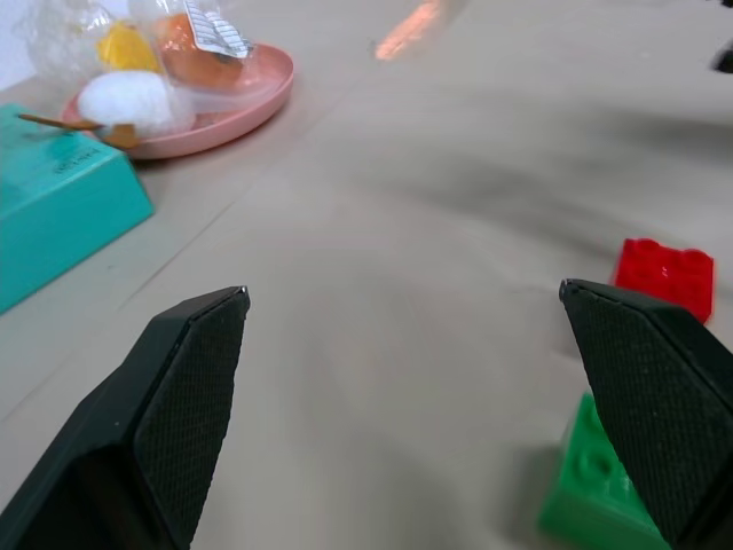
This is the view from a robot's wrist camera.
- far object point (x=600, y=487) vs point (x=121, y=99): Point (x=121, y=99)
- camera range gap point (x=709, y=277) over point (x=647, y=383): 9 centimetres
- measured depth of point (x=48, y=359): 22 centimetres
